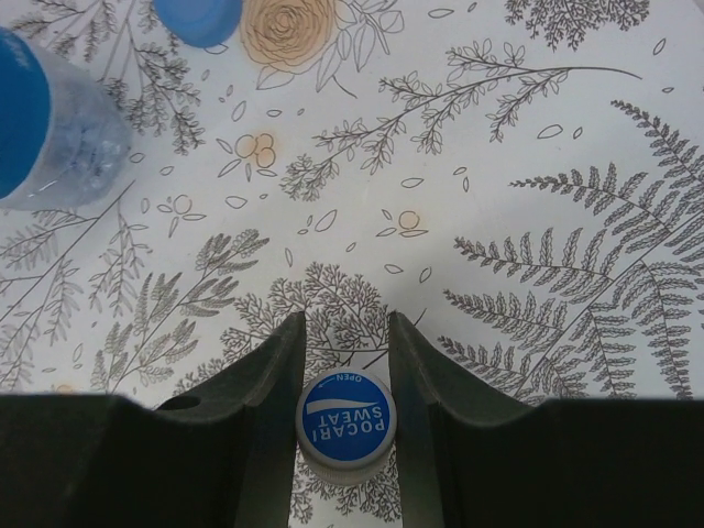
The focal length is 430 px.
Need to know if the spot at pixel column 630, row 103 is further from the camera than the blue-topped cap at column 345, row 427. Yes
